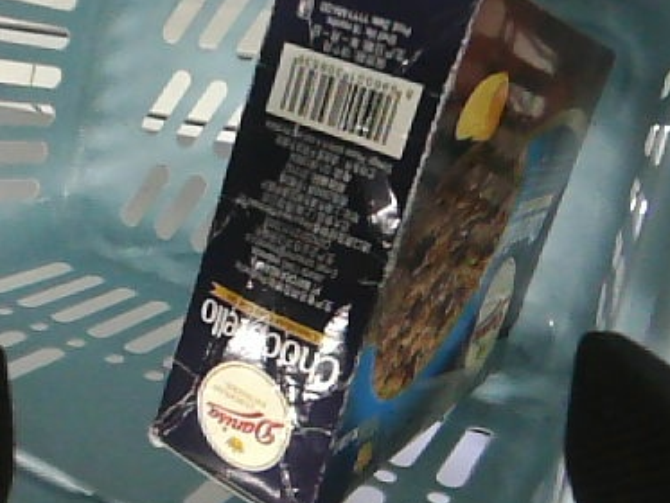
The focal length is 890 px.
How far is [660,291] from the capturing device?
169mm

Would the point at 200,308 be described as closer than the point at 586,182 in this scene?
Yes

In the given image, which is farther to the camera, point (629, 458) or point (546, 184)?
point (546, 184)

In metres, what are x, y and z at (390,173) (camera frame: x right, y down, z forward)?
(0.011, -0.016, 0.177)

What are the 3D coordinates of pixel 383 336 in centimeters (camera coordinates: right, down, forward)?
(1.0, 1.8, 19.1)

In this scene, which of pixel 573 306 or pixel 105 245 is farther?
pixel 105 245

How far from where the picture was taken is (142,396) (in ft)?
0.944

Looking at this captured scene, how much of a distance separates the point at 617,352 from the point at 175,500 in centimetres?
15.6

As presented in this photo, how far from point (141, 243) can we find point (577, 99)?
0.199m

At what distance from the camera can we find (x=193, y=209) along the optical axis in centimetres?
37.5

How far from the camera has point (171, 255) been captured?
0.379 meters

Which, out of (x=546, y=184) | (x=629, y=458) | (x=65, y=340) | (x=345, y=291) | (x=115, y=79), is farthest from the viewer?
(x=115, y=79)

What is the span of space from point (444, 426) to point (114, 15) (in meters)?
0.219

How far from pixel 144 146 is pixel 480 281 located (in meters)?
0.188

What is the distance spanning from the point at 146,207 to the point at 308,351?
217 millimetres

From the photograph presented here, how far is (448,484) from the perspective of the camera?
0.918 ft

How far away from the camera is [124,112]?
15.05 inches

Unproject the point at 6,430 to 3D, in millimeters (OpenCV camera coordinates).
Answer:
(-45, 24, 122)

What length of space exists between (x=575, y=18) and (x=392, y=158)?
0.534ft

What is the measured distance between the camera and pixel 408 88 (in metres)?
0.174

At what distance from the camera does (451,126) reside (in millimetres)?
180

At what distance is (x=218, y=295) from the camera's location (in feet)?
0.626

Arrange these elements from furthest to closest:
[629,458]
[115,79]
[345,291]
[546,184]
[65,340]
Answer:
1. [115,79]
2. [65,340]
3. [546,184]
4. [345,291]
5. [629,458]
